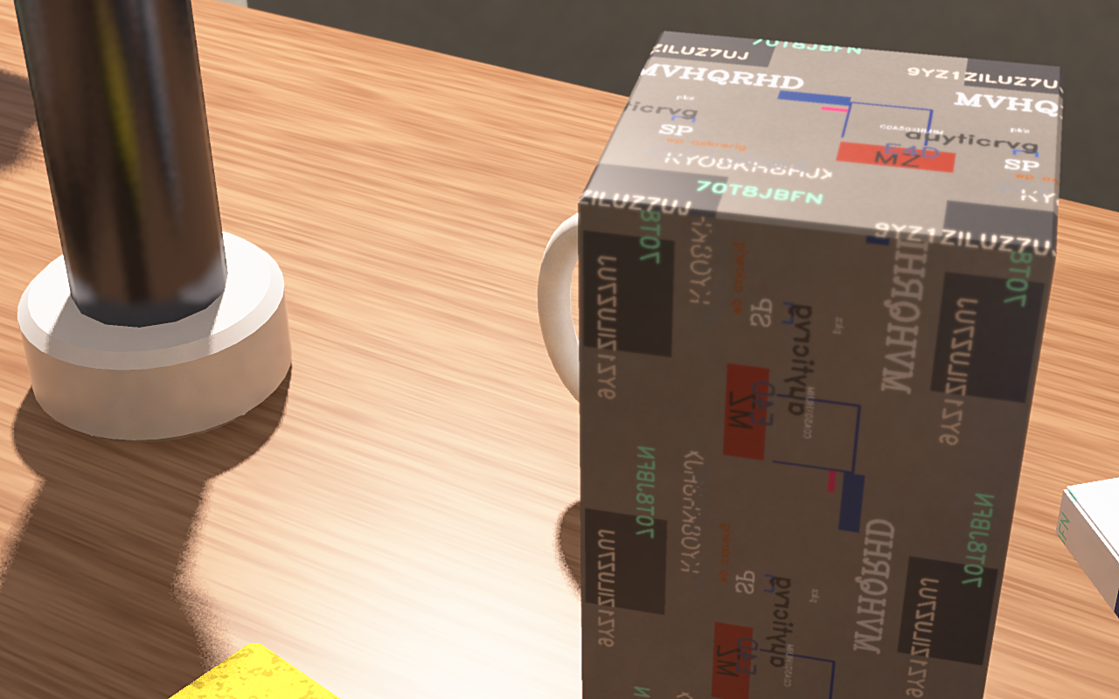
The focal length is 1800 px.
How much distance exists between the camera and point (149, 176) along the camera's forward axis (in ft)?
1.77

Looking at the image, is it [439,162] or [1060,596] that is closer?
[1060,596]

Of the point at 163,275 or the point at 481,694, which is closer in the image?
the point at 481,694

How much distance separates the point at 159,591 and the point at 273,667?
77mm

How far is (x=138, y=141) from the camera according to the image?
53.2 centimetres

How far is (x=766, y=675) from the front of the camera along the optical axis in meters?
0.32

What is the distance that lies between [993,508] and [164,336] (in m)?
0.34

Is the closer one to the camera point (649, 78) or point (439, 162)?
point (649, 78)

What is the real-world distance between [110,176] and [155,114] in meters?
0.02

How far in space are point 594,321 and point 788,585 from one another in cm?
5.9

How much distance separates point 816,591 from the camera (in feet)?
1.00

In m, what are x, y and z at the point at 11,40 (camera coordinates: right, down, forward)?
(-0.254, -0.143, 0.834)

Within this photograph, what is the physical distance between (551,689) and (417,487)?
0.10 m

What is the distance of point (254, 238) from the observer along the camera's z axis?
0.68 meters

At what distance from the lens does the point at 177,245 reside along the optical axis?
0.56m

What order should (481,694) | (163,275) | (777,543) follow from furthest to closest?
(163,275)
(481,694)
(777,543)

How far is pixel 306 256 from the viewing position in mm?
669

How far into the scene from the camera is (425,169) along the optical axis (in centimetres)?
72.4

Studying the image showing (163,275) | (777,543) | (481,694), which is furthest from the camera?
(163,275)

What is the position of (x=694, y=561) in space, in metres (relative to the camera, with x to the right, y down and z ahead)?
(0.023, 0.036, 0.307)

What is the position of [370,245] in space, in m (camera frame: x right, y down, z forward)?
(-0.071, -0.039, 0.675)

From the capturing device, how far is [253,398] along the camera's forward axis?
58.1 cm

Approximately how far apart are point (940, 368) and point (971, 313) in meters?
0.01
